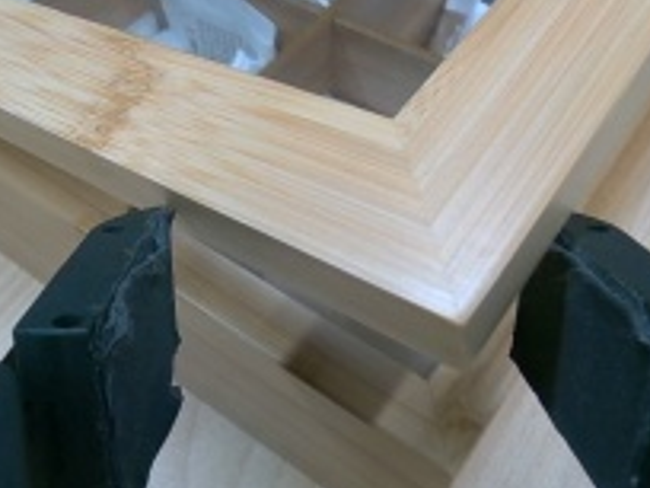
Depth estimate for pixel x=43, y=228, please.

It's roughly 0.172 m from the lens.

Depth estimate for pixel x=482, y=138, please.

It's roughly 0.099 m from the lens.

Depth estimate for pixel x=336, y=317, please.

It's roughly 0.126 m from the lens.

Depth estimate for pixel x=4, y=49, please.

It's roughly 0.140 m from the lens.

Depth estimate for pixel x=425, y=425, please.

It's roughly 0.115 m from the lens.

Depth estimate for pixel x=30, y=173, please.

It's roughly 0.154 m from the lens.

